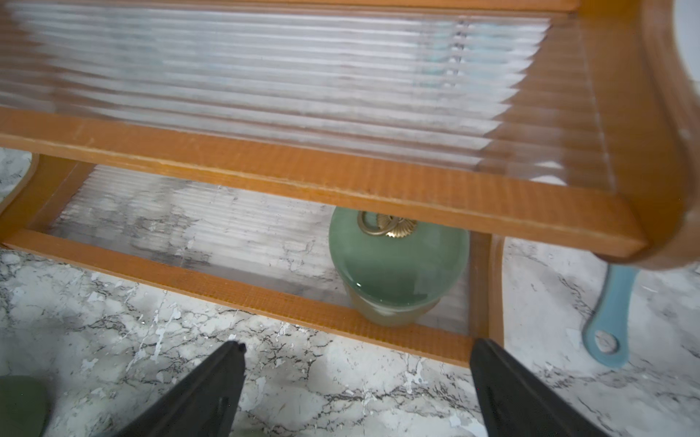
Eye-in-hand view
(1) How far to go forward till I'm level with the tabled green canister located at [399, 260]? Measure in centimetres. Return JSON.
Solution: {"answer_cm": 4.1}
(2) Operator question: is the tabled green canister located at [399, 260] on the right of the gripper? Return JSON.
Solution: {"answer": true}
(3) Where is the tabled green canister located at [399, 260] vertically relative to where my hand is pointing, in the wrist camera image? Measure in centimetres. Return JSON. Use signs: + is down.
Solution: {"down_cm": -1.3}
